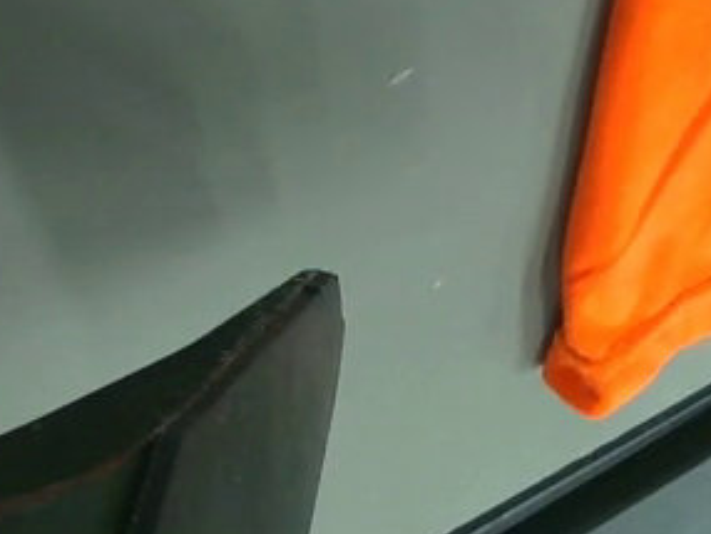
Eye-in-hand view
The depth of the spot at pixel column 45, row 160 is 14 centimetres.
The distance from the camera to the spot at pixel column 665, row 80 is 18 centimetres.
Of the spot at pixel column 389, row 346 and the spot at pixel column 53, row 224, the one sitting further away is the spot at pixel column 389, row 346.
